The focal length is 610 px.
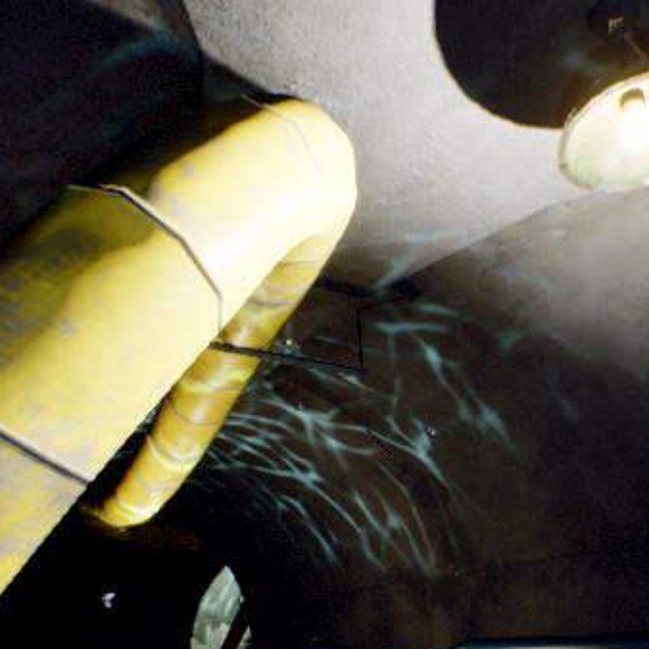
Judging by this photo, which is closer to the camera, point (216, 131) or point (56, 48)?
point (216, 131)

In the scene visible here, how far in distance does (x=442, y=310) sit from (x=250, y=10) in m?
2.13

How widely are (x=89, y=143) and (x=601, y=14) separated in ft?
6.16

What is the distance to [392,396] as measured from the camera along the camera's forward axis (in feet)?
15.2

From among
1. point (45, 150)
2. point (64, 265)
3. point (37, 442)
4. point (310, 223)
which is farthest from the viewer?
point (45, 150)

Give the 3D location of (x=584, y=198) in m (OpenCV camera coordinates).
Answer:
(1.30, -0.61, 3.01)

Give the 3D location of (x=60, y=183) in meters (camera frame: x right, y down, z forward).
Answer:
(-1.01, -0.52, 2.77)

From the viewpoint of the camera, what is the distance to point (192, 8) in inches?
84.0

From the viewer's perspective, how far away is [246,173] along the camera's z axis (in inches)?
62.0

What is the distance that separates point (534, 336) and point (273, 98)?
2435 mm

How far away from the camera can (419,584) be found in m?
5.34

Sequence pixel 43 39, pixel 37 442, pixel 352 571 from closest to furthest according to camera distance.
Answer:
pixel 37 442, pixel 43 39, pixel 352 571

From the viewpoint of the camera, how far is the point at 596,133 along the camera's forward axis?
1966mm

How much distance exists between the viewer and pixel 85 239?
135 centimetres

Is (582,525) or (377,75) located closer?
(377,75)

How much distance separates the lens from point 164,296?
1374 mm

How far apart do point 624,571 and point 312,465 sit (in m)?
3.19

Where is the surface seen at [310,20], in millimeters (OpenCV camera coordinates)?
(-16, -922, 2144)

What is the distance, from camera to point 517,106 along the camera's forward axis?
2.41m

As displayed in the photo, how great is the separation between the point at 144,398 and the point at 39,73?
1.42 m

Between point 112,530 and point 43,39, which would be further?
point 112,530

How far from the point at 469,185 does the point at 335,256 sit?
82 cm

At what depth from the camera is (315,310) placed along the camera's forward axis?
3.84 m
